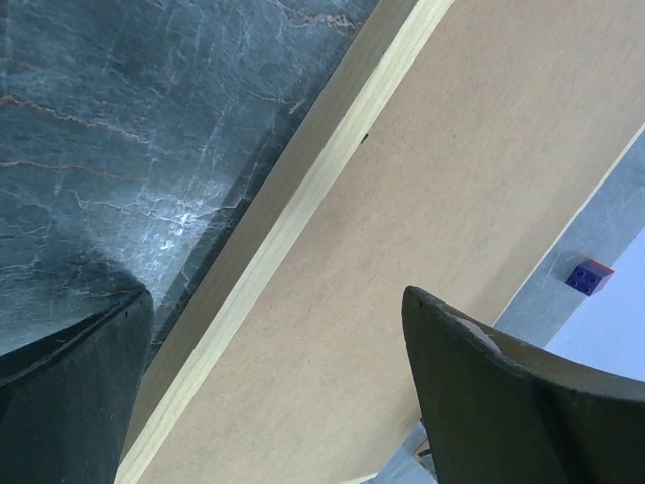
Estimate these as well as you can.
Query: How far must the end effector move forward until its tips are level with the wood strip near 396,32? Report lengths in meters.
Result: 0.062 meters
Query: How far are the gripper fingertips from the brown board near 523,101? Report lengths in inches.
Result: 6.9 inches
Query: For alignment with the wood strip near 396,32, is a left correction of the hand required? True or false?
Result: false
